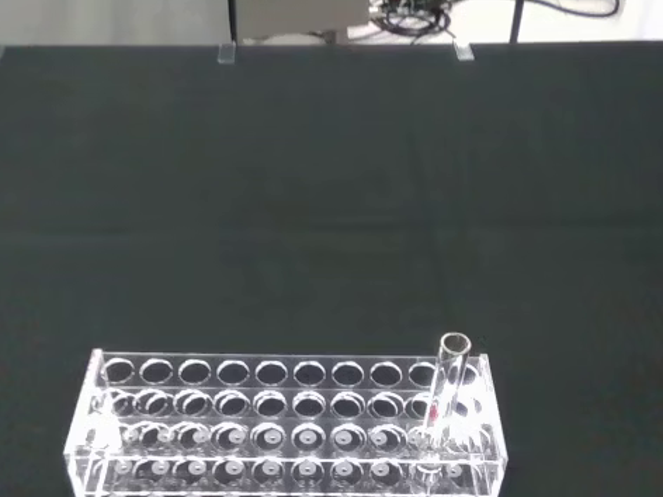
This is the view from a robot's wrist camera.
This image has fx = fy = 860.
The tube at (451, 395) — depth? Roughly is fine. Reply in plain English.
I'd say 19 inches.
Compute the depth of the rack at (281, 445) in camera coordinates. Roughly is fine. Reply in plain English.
20 inches.
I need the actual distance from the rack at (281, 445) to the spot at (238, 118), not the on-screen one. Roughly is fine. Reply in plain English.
Just about 18 inches.
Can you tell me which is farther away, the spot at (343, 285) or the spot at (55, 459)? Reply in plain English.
Probably the spot at (343, 285).
